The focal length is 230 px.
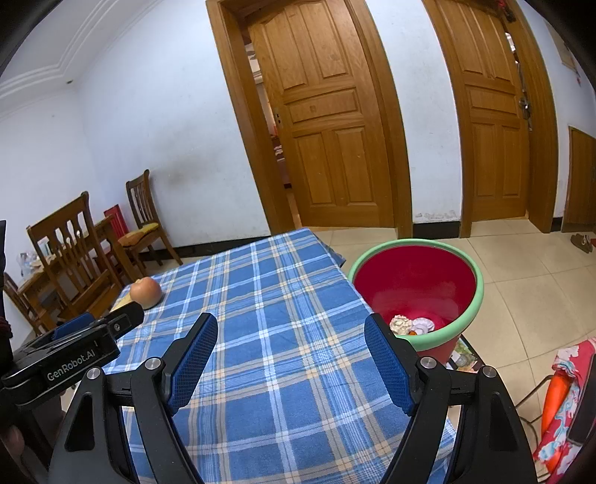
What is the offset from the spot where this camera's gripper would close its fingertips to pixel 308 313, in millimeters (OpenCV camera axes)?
(21, 47, 191)

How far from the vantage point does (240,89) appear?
112.6 cm

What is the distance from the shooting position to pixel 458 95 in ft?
2.611

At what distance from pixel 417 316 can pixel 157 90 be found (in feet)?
6.889

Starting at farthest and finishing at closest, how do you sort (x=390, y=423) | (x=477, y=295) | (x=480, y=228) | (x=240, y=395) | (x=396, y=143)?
(x=480, y=228), (x=396, y=143), (x=477, y=295), (x=240, y=395), (x=390, y=423)

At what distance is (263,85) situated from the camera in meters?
1.442

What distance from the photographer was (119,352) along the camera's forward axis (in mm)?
92

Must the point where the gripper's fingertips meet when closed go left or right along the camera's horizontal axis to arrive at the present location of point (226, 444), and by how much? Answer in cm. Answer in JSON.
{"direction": "left", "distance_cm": 6.9}

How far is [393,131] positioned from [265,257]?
107.6 centimetres

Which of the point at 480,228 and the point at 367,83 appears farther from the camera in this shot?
the point at 480,228

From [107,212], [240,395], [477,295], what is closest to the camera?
[240,395]

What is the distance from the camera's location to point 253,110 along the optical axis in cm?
125.4

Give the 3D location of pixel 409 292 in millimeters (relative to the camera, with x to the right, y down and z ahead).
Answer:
(274, 88, 486)

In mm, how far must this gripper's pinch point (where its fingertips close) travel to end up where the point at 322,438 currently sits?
142

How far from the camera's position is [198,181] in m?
1.568

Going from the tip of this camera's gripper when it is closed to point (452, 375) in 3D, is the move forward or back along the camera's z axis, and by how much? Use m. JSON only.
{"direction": "back", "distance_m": 0.065}

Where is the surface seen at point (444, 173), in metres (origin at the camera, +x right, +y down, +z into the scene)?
(0.899, -0.482, 1.083)

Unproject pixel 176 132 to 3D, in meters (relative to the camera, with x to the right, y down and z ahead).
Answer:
(-0.869, -0.911, 1.383)

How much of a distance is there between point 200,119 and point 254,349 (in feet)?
5.167

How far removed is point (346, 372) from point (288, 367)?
0.067 meters

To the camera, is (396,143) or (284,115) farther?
(284,115)

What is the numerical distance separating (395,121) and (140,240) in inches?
76.26

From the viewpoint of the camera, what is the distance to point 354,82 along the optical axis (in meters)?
1.126

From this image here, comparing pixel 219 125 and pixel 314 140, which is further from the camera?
pixel 314 140

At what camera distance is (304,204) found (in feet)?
6.001

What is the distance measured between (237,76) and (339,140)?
0.806 m

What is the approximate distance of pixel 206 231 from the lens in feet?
5.939
